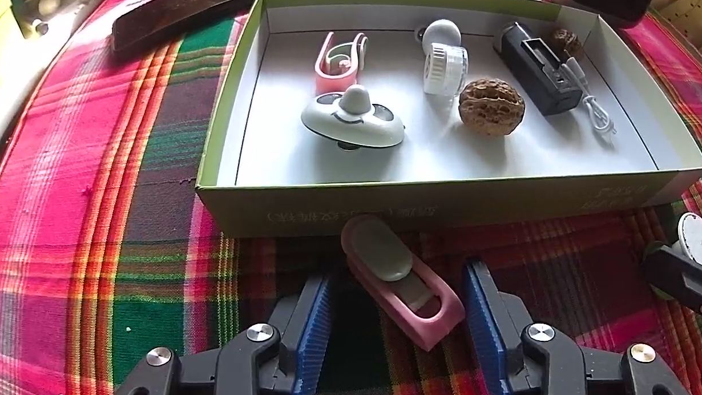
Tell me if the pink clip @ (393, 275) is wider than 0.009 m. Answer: yes
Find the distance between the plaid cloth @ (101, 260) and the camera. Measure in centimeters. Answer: 11.2
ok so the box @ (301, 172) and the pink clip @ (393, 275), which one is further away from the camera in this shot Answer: box
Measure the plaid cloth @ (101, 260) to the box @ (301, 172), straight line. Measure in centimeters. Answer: 10.5
